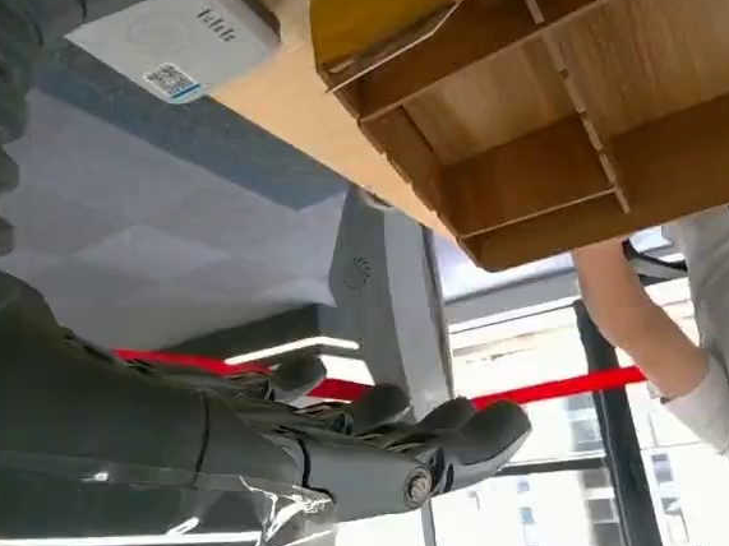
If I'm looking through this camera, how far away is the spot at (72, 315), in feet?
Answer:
The distance from the camera to the spot at (72, 315) is 10.8 feet.
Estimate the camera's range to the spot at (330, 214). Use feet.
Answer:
From the viewpoint of this photo, the spot at (330, 214) is 7.6 feet away.
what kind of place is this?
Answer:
Indoors, by large windows
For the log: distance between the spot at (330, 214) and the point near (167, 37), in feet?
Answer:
Taking depth into account, the spot at (330, 214) and the point near (167, 37) are 6.6 feet apart.
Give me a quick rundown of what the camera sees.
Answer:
A dark robotic hand reaches in from the left, with a wooden compartmented tray or box at the upper right and a white item with a QR code at the top left. A person's arm is visible on the right, and a red strip runs across the view in front of bright windows. The view looks tilted.
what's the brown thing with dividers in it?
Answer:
A wooden compartmented tray or box
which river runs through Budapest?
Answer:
The Danube runs through Budapest.
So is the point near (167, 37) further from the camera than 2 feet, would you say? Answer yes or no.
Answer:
no
